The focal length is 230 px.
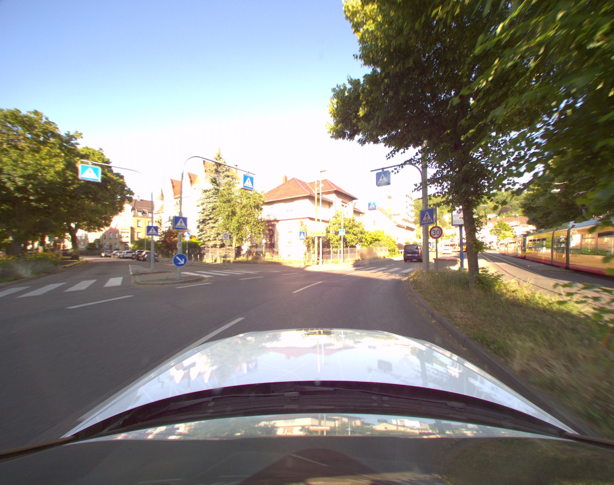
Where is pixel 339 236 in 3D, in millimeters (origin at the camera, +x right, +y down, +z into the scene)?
(2934, -450, 23819)

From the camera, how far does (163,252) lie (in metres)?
43.0

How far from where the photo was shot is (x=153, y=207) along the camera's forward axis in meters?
60.2

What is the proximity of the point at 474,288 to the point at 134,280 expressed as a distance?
49.6ft

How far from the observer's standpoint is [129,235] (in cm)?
6713

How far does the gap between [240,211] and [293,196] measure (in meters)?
6.31

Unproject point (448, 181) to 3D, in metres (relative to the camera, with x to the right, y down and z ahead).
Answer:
(4.15, -1.77, 6.94)

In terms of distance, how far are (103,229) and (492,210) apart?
4086 centimetres

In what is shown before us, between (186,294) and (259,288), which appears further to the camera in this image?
(259,288)

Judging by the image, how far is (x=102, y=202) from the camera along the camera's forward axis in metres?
19.3

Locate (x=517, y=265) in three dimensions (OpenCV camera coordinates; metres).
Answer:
(17.77, 2.10, 19.84)

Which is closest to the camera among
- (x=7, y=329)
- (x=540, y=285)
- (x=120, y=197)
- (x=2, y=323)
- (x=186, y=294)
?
(x=7, y=329)

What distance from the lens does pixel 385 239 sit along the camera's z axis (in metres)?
37.2

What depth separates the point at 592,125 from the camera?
5.74 ft

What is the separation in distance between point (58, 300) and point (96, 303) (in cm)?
184

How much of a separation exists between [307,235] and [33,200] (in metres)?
21.8

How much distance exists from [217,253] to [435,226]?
26.1 m

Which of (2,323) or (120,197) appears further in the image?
(120,197)

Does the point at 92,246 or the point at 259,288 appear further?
the point at 92,246

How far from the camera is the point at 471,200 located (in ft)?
24.6

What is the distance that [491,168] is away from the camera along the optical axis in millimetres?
2479

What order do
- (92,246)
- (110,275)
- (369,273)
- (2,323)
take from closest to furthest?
(2,323) < (369,273) < (110,275) < (92,246)

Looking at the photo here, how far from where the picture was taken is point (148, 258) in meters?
31.3
